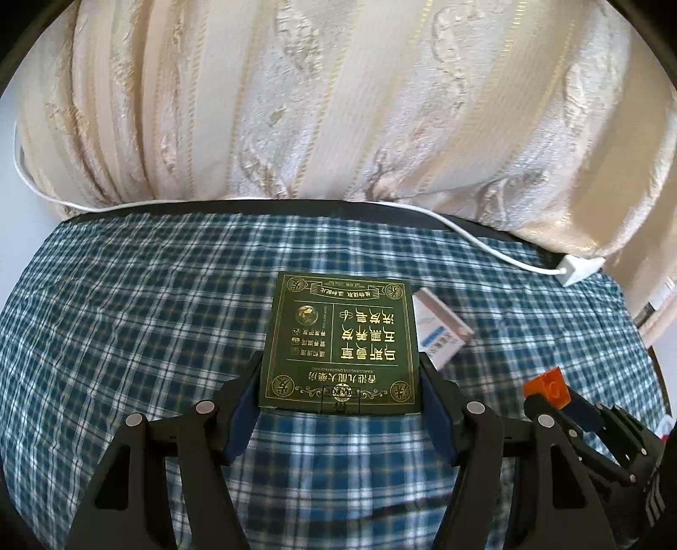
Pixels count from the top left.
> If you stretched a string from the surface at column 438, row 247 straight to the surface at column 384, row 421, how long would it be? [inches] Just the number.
8.8
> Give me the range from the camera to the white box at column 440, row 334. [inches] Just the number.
7.7
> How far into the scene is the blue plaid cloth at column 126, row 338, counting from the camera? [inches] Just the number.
7.0
